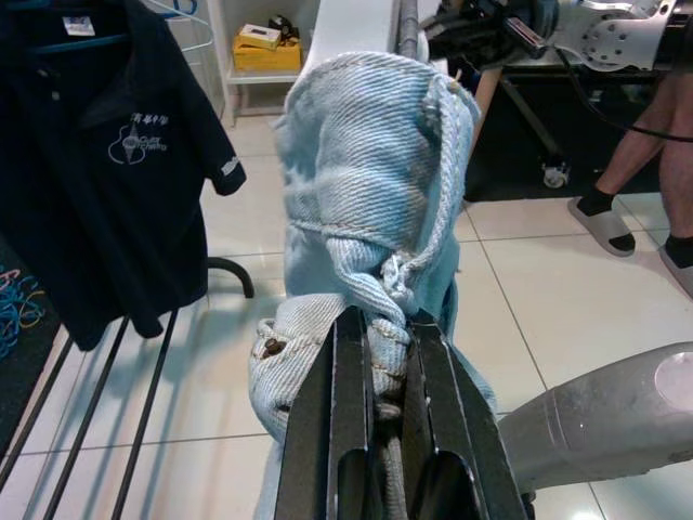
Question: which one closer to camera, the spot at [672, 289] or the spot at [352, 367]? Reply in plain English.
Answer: The spot at [352, 367] is in front.

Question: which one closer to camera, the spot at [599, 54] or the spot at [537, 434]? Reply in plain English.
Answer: The spot at [599, 54] is in front.

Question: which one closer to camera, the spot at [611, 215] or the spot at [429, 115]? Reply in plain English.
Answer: The spot at [429, 115] is in front.

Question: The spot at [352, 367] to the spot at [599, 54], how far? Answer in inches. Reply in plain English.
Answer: Around 16.9 inches.

